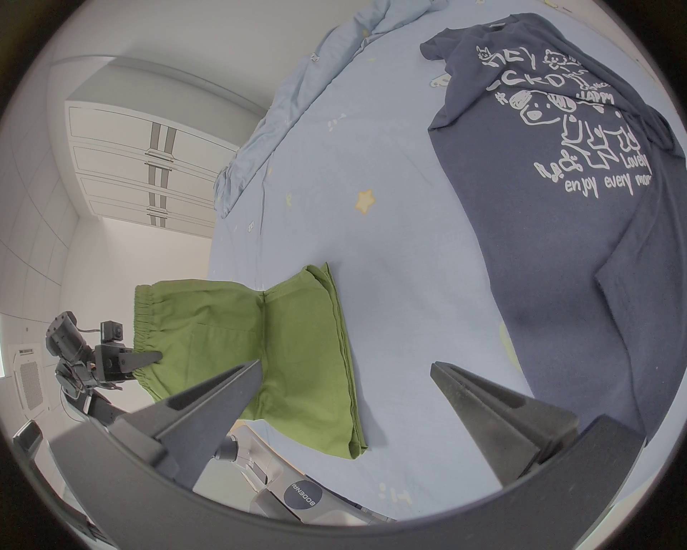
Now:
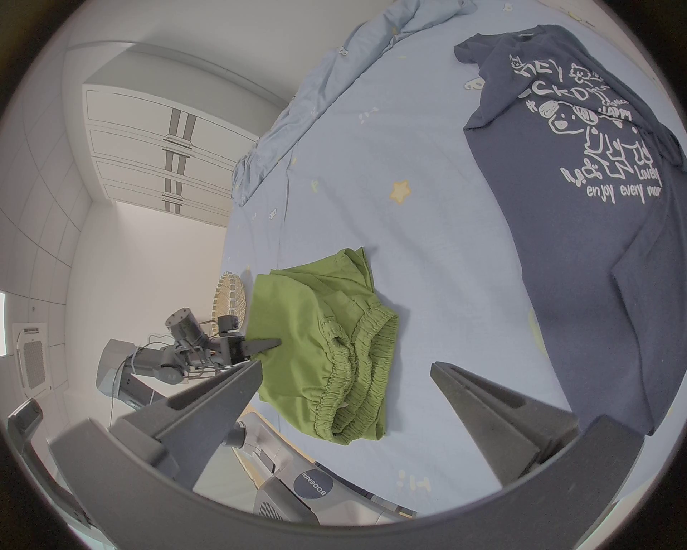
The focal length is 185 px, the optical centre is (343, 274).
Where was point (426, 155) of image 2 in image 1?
[390, 161]
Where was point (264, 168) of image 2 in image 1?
[243, 180]
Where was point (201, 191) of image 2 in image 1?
[185, 203]
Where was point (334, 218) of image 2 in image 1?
[304, 231]
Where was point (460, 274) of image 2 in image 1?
[424, 287]
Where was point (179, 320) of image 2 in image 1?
moved
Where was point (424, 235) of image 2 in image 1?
[388, 246]
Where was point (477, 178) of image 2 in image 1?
[442, 182]
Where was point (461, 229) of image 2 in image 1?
[425, 238]
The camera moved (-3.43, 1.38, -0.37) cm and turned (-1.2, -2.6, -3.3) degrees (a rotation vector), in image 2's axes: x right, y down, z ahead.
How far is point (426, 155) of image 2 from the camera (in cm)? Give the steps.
In image 1: (390, 161)
Lens distortion: too large to triangulate
Estimated depth: about 21.9 cm
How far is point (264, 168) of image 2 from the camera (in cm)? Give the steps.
In image 1: (243, 180)
Lens distortion: too large to triangulate
Estimated depth: about 72.5 cm
